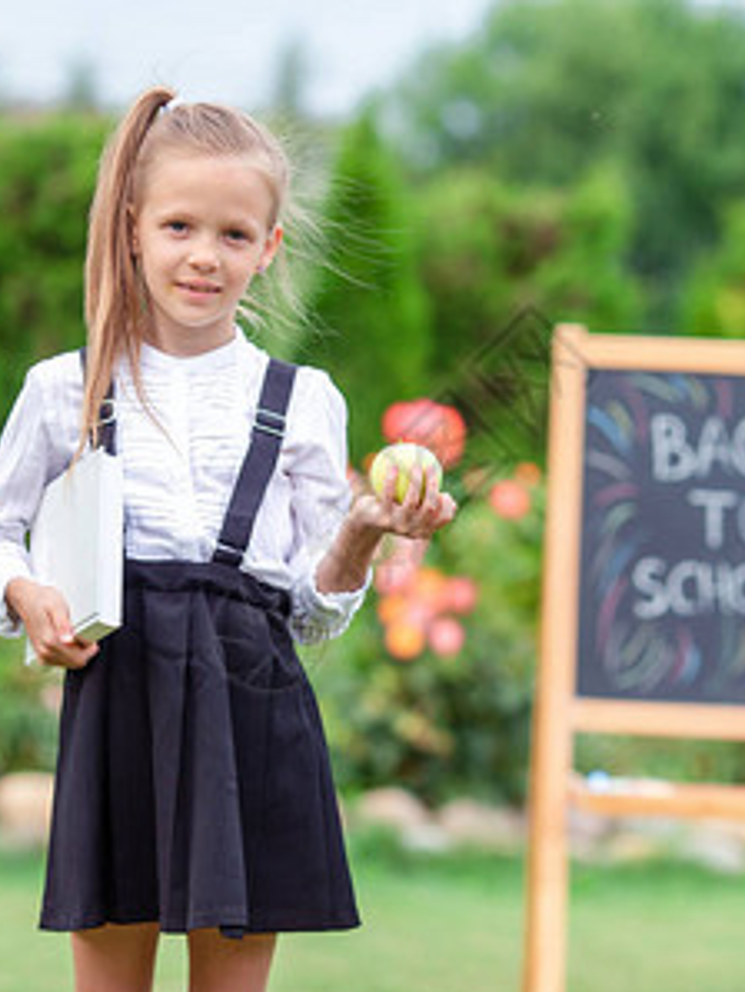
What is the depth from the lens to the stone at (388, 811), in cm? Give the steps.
Edge pixels: (354, 802), (431, 817)
Real size parallel to the image plane ≈ 23.3 cm
Apparent size = √((431 − 354)² + (817 − 802)²) = 78 px
Focal length ≈ 3500 px
Distance from the camera = focal length × real size ÷ apparent size = 3500 × 23.3 ÷ 78 = 1045.5 cm
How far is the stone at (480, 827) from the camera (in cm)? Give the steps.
Edge pixels: (436, 819), (525, 828)
Real size parallel to the image plane ≈ 27.2 cm
Apparent size = √((525 − 436)² + (828 − 819)²) = 89 px
Distance from the camera = focal length × real size ÷ apparent size = 3500 × 27.2 ÷ 89 = 1069.7 cm
